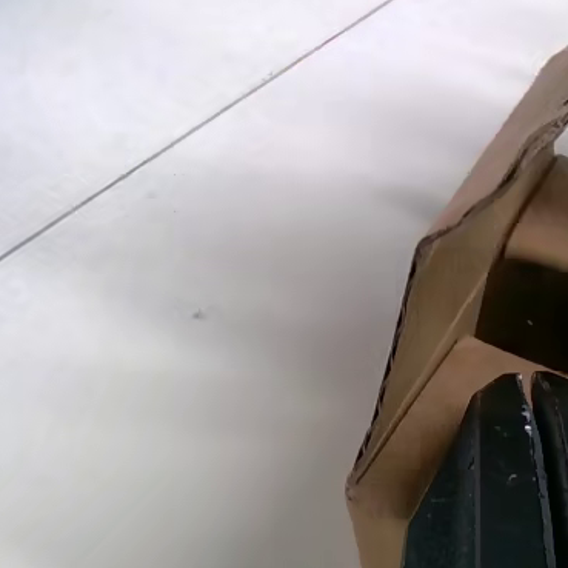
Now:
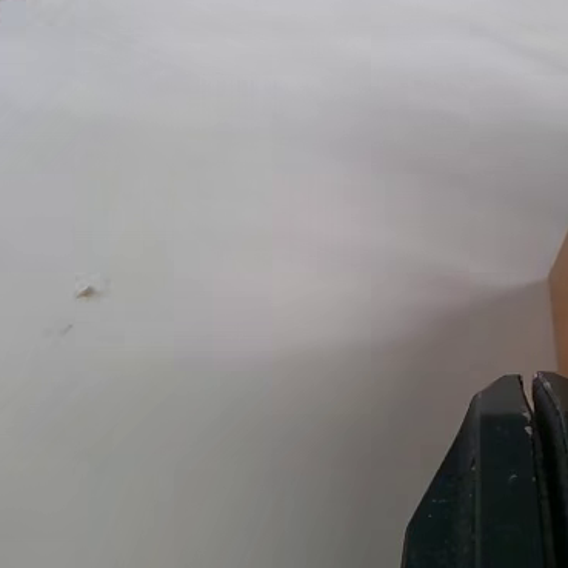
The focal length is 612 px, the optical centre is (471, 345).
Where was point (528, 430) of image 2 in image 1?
on the gripper
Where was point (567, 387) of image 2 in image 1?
on the gripper
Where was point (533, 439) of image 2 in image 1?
on the gripper
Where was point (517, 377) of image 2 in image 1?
on the gripper
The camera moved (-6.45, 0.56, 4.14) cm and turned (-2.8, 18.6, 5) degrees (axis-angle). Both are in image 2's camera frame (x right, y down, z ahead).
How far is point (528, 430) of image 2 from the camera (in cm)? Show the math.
Match in image 1: it moves with the camera, so can't triangulate
Estimated depth ≈ 7.3 cm
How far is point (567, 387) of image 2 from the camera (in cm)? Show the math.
Match in image 1: it moves with the camera, so can't triangulate
Estimated depth ≈ 8.2 cm
